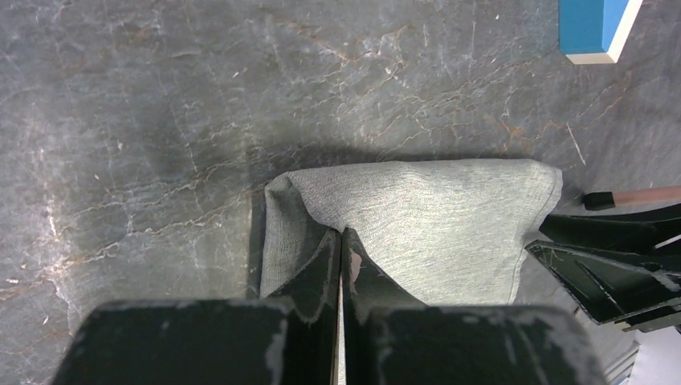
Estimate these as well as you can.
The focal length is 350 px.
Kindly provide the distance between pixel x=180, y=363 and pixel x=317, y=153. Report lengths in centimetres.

16.4 cm

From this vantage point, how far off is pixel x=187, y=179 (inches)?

6.3 in

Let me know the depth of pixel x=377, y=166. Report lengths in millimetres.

200 mm

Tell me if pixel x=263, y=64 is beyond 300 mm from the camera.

no

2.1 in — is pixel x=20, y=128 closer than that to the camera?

no

